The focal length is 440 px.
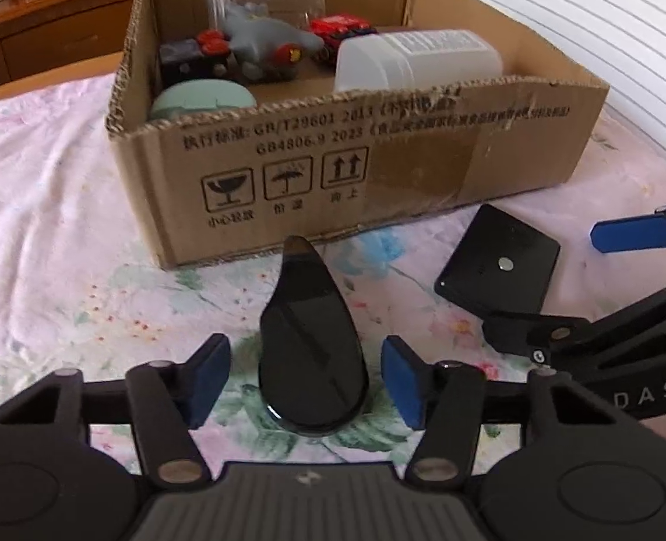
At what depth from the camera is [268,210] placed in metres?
0.180

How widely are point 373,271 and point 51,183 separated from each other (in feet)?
0.643

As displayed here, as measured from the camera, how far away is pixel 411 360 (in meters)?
0.117

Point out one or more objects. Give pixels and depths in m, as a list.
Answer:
- floral sheet [21, 229]: 0.195 m
- grey toy [257, 33]: 0.240 m
- cardboard box [371, 158]: 0.177 m
- glossy black teardrop-shaped gadget [313, 345]: 0.155 m

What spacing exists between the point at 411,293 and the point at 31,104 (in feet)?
1.053

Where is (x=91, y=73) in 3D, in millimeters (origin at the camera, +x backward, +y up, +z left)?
(-306, 169, 209)

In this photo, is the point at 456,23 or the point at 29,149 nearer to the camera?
the point at 29,149

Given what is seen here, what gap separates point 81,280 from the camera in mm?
181

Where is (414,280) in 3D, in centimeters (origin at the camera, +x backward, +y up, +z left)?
(-20.0, -0.5, -3.8)

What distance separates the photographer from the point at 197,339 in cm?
17.0

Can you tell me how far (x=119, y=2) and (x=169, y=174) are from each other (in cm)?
97.8

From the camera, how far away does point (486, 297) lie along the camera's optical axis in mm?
186

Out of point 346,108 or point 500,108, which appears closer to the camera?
point 346,108

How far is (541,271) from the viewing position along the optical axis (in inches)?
7.86

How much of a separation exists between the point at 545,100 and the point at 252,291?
0.551 ft

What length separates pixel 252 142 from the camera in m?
0.150

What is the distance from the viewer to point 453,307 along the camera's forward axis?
0.632 feet

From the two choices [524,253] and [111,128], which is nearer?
[111,128]
